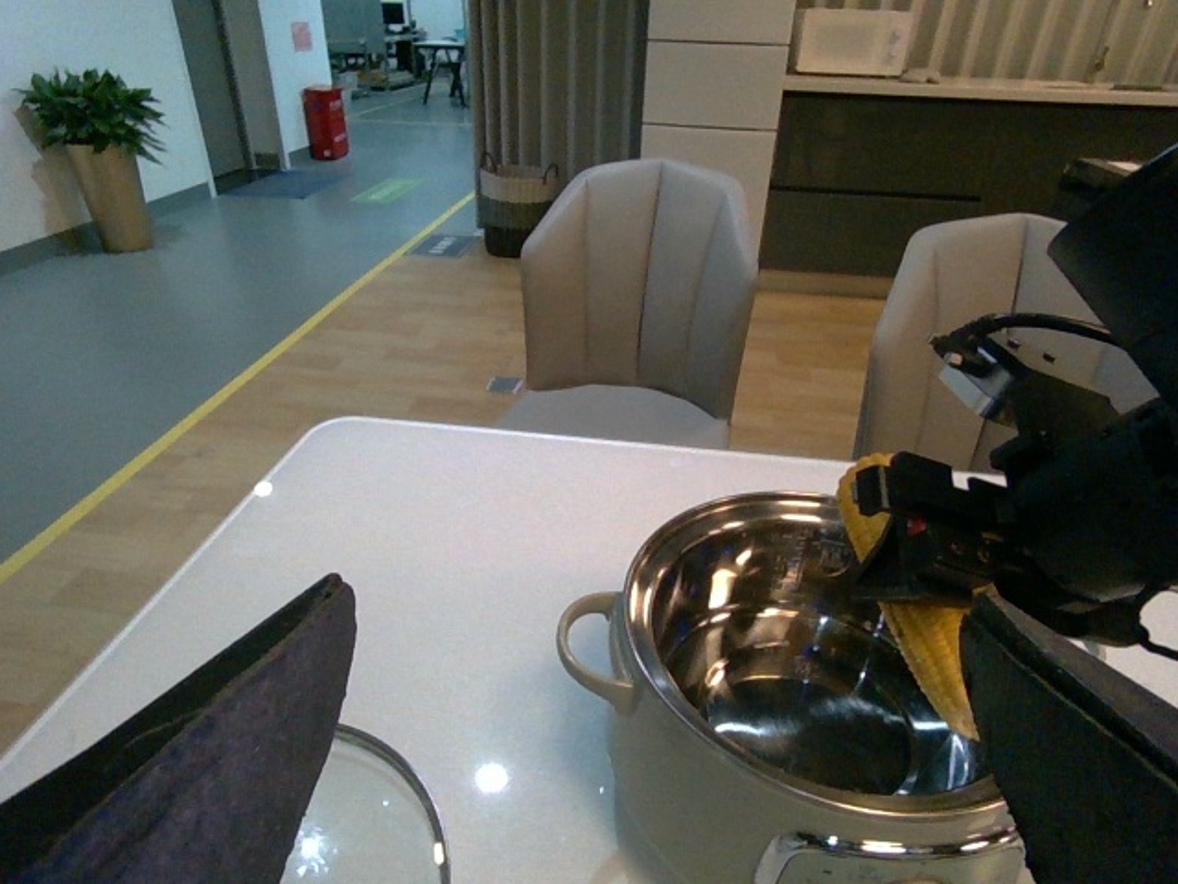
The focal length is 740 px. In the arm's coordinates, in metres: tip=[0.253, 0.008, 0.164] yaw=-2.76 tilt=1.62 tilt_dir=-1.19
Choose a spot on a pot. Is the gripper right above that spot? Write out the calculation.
Pot: at (681, 811)
Going straight down, the gripper lands: below the picture
Error right in the picture ≈ 0.045 m
Error up in the picture ≈ 0.162 m
Picture right, in the arm's axes = (cos(yaw), sin(yaw)) = (cos(-2.76), sin(-2.76)) = (-0.928, -0.372)
Picture up, in the arm's axes = (-sin(yaw), cos(yaw)) = (0.372, -0.928)
Move = error right * picture right + error up * picture up = 0.045 * (-0.928, -0.372) + 0.162 * (0.372, -0.928) = (0.019, -0.167) m
Goal = tip + move = (0.253, 0.008) + (0.019, -0.167) = (0.272, -0.159) m
Length of the move = sqrt(0.019^2 + (-0.167)^2) = 0.168 m
Lined up (within 0.02 m)? 0.168 >= 0.02, so no
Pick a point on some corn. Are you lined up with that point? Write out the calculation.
Corn: at (928, 652)
Going straight down, the gripper lands: below the picture
Error right in the picture ≈ 0.132 m
Error up in the picture ≈ 0.143 m
Picture right, in the arm's axes = (cos(yaw), sin(yaw)) = (cos(-2.76), sin(-2.76)) = (-0.928, -0.372)
Picture up, in the arm's axes = (-sin(yaw), cos(yaw)) = (0.372, -0.928)
Move = error right * picture right + error up * picture up = 0.132 * (-0.928, -0.372) + 0.143 * (0.372, -0.928) = (-0.069, -0.182) m
Goal = tip + move = (0.253, 0.008) + (-0.069, -0.182) = (0.184, -0.174) m
Length of the move = sqrt((-0.069)^2 + (-0.182)^2) = 0.195 m
Lined up (within 0.02 m)? 0.195 >= 0.02, so no
